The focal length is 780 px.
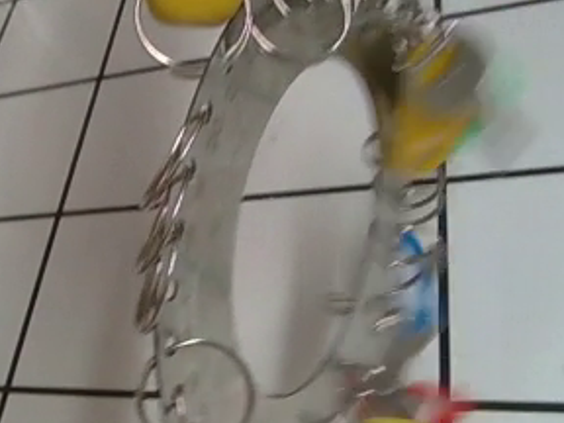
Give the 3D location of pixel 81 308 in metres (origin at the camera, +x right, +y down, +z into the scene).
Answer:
(-0.099, 0.048, 0.373)

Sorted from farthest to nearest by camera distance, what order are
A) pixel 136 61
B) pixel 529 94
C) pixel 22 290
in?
pixel 136 61, pixel 22 290, pixel 529 94

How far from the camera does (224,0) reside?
143 mm

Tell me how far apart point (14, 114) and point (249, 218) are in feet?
0.64

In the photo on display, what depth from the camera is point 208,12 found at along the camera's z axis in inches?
5.69

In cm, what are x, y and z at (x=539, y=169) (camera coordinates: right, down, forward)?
(10.5, -1.8, 34.1)

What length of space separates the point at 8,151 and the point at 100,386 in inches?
7.13

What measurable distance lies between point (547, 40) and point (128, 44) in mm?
239

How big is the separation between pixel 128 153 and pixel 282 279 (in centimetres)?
12.7

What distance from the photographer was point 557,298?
0.31 meters

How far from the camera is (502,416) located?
292mm

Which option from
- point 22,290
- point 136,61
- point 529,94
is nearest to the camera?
point 529,94

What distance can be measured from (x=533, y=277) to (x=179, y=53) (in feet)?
0.79

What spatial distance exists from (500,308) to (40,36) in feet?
1.16

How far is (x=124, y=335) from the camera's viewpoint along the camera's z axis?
35.7cm

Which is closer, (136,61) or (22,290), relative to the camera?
(22,290)

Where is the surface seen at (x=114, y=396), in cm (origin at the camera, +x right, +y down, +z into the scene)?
(-7.4, 8.2, 34.1)

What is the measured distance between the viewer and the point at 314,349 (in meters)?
0.33

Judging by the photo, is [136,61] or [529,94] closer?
[529,94]

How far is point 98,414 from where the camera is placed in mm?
338

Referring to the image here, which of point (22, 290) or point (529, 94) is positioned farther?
point (22, 290)

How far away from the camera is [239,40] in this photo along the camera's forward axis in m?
0.15

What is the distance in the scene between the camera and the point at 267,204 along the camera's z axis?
373 millimetres
